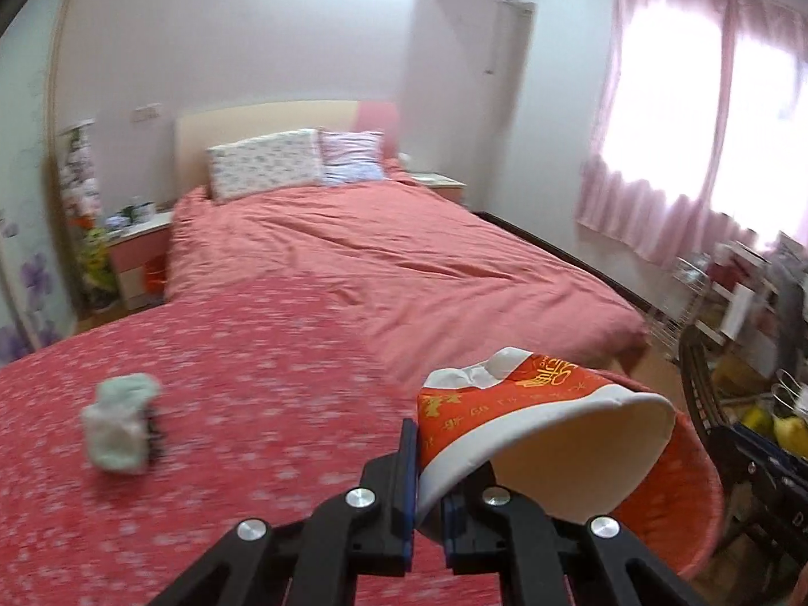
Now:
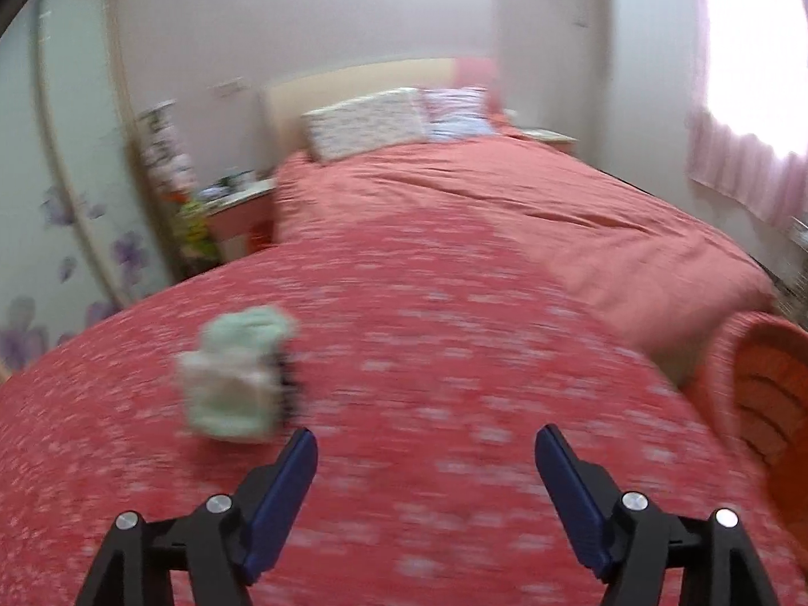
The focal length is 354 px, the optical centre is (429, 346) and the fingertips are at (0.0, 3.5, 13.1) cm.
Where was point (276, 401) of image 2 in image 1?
[146, 445]
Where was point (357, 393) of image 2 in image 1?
[201, 440]
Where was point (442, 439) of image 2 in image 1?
[253, 476]
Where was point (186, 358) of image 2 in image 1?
[87, 410]
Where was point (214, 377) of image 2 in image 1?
[106, 426]
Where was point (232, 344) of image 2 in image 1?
[118, 402]
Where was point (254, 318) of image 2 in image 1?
[132, 383]
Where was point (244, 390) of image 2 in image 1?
[125, 436]
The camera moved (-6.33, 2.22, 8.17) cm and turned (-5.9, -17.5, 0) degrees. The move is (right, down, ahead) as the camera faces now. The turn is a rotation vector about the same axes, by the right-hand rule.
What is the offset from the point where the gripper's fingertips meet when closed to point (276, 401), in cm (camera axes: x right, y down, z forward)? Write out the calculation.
Match in image 1: (146, 445)
Lens distortion: too large to triangulate
Depth ≈ 18.8 cm
Right of the camera ≈ -8.8 cm
Down from the camera ≈ 3.2 cm
Offset = (right, down, depth) − fingertips = (-8.8, 3.2, 18.8) − (0.0, 3.5, 13.1) = (-8.8, -0.3, 5.7) cm
Would the fingertips close on that exact spot? no
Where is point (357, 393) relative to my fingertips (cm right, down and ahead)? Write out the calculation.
Match in image 1: (201, 440)
Lens distortion: too large to triangulate
Depth ≈ 21.5 cm
Right of the camera = (x − centre x) × depth / focal length = (357 − 429) × 21.5 / 354 = -4.4 cm
Down from the camera = (y − centre y) × depth / focal length = (393 − 346) × 21.5 / 354 = 2.9 cm
Offset = (right, down, depth) − fingertips = (-4.4, 2.9, 21.5) − (0.0, 3.5, 13.1) = (-4.4, -0.6, 8.4) cm
Would the fingertips close on that exact spot? no
